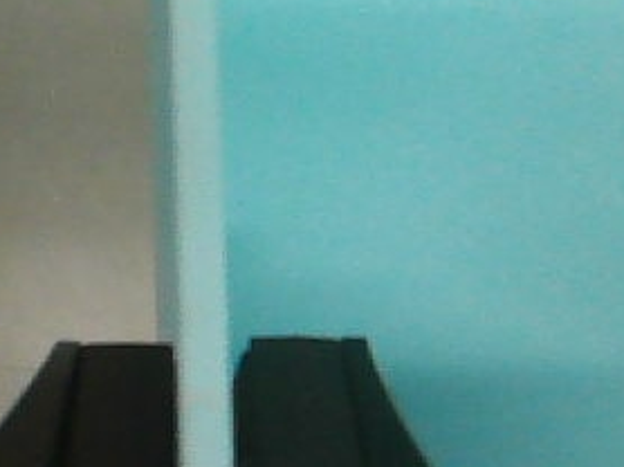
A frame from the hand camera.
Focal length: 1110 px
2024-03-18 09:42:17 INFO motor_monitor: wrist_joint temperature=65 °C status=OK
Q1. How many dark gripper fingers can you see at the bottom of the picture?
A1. Two fingers

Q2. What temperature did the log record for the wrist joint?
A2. The log recorded a wrist joint temperature of 65 °C.

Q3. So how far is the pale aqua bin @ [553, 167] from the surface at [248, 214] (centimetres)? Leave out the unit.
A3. 5.7

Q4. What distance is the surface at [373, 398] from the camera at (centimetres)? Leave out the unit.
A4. 10.0

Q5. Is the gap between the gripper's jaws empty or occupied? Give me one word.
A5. Occupied

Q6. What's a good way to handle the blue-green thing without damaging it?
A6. Hold its edge firmly but gently

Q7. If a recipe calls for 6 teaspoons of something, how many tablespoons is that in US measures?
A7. Six teaspoons is the same as 2 tablespoons.

